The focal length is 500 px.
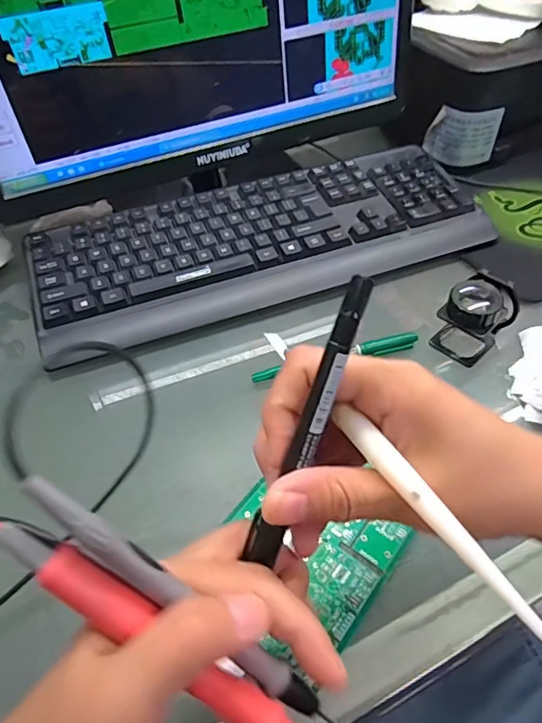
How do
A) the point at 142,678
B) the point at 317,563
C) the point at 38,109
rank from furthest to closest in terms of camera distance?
the point at 38,109 > the point at 317,563 > the point at 142,678

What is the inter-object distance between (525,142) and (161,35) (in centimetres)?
46.5

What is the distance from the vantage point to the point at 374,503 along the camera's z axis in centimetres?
17.9

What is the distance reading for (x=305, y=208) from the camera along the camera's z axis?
49.8cm

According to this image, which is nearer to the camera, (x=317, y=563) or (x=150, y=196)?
(x=317, y=563)

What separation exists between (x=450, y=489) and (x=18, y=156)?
0.44 m

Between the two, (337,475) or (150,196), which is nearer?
(337,475)

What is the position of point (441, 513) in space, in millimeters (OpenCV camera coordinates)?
(57, 51, 168)

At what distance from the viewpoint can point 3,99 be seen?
406 millimetres

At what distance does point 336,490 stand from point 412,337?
26.1 centimetres

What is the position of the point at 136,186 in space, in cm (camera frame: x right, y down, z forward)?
(-15.4, -20.1, 57.3)

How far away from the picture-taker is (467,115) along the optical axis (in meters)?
0.55

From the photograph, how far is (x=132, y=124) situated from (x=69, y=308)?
1.779 feet

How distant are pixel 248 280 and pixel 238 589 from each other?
32.2 centimetres

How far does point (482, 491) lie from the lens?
0.18 meters

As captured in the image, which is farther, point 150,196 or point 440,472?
point 150,196

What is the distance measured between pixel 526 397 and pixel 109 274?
359mm

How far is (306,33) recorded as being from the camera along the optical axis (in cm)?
47.2

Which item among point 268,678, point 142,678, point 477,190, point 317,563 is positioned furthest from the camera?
point 477,190

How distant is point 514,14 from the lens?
0.57m

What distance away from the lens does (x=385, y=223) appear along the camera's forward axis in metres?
0.49

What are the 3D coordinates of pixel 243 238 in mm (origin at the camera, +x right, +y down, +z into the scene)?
(-26, -116, 473)

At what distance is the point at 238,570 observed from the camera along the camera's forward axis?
184 mm
